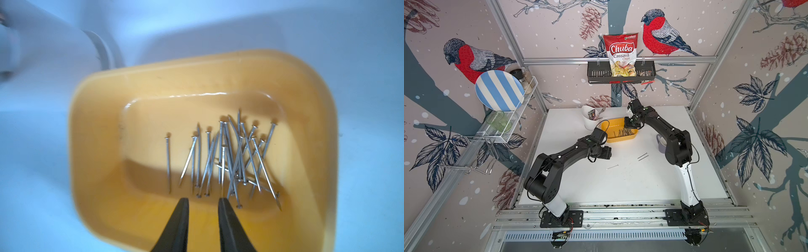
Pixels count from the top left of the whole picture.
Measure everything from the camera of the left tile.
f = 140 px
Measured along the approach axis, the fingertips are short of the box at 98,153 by 3.2 inches.
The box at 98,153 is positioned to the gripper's left.
